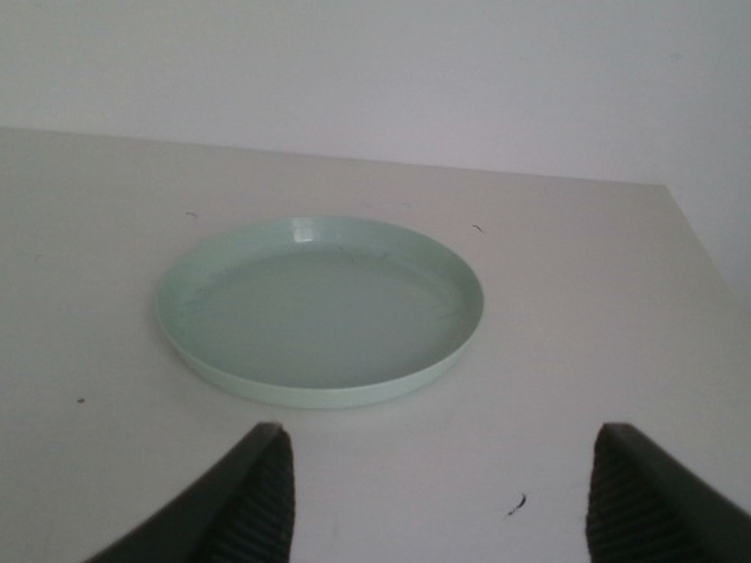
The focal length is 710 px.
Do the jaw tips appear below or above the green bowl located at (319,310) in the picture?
Below.

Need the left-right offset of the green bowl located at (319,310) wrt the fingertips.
Left: 0.059 m.

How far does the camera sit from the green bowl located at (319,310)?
0.418 m.

